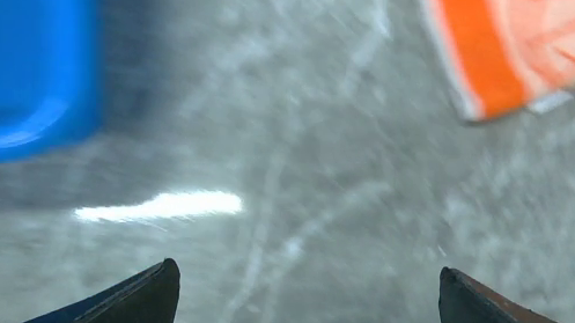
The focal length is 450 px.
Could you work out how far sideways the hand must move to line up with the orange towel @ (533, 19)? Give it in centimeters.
Right by 17.3 centimeters.
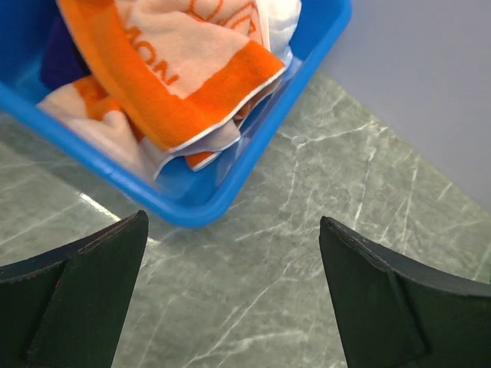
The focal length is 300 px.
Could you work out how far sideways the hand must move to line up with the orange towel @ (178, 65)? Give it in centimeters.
Left by 6.5 centimeters.
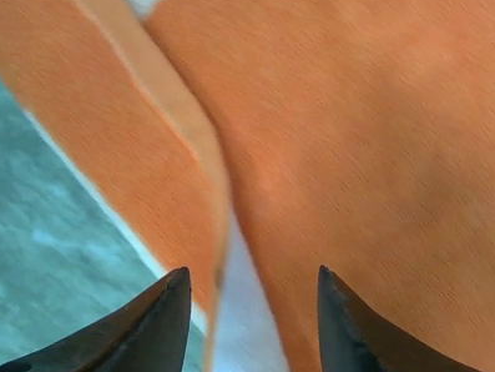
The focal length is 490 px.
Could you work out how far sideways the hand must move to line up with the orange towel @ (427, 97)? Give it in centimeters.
Right by 5.9 centimeters.
